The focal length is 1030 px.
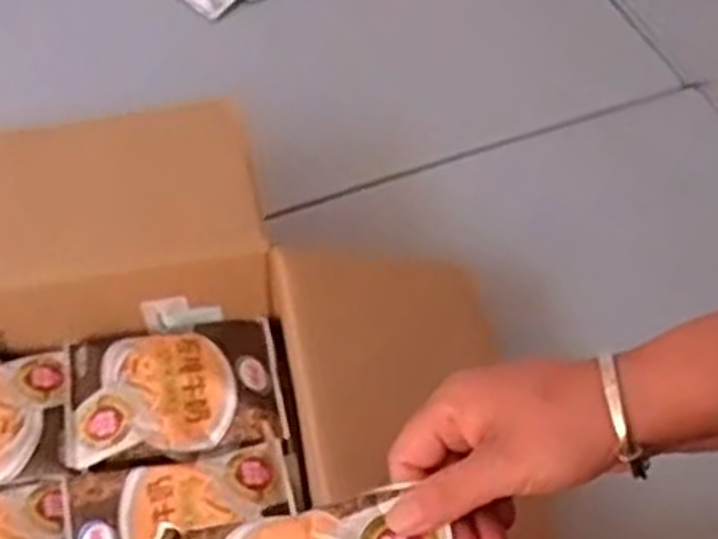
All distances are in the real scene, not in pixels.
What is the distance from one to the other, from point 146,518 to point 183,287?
15.6 cm

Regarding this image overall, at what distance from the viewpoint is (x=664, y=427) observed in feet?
1.327

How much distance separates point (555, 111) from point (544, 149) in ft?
0.642

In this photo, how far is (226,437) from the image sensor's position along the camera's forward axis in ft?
2.129

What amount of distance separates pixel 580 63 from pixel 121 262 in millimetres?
516

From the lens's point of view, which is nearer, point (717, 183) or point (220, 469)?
point (220, 469)

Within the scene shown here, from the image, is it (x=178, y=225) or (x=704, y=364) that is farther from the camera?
(x=178, y=225)

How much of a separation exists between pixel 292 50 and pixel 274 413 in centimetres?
47.4

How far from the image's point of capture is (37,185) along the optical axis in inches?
27.43

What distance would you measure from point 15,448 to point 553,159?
17.50 inches

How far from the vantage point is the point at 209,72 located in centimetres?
104.8

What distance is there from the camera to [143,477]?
0.628 m

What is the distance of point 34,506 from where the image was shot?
2.050 feet

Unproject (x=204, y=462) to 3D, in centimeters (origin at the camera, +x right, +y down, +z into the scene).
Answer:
(-9.4, 11.9, 63.4)

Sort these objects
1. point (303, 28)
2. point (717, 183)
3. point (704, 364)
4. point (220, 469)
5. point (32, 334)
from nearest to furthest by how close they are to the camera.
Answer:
point (704, 364) → point (220, 469) → point (32, 334) → point (717, 183) → point (303, 28)

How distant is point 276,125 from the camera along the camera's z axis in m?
1.060

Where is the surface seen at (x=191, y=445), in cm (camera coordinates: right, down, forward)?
(-10.4, 11.0, 64.8)

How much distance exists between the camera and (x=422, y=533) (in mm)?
433

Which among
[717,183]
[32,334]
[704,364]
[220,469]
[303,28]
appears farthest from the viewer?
[303,28]

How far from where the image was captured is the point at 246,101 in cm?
105.4

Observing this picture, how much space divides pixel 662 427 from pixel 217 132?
0.400 metres

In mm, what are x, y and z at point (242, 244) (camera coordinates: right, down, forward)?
(-73, -15, 670)

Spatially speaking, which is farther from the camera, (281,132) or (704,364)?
(281,132)
